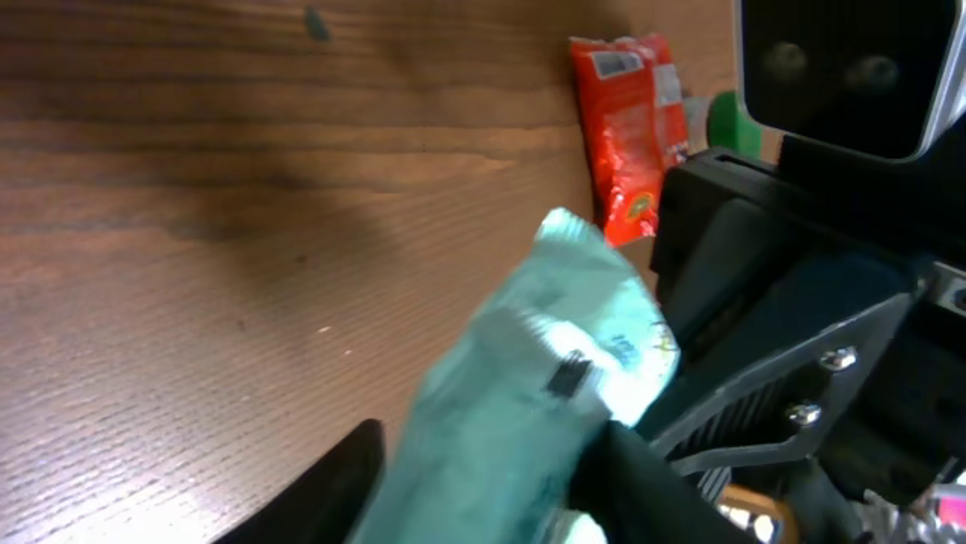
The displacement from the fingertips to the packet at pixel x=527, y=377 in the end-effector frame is 8mm to the right, 21mm up and 6mm back.
